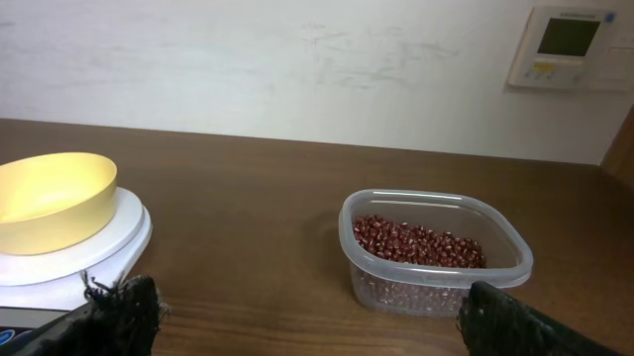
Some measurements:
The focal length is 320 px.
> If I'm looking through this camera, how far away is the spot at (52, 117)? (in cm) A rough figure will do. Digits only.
62
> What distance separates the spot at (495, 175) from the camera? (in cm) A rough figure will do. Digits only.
57
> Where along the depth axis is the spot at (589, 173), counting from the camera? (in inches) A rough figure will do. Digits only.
24
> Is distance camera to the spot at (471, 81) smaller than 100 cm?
yes
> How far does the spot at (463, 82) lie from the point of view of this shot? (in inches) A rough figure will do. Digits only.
22
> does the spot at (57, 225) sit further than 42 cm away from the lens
no
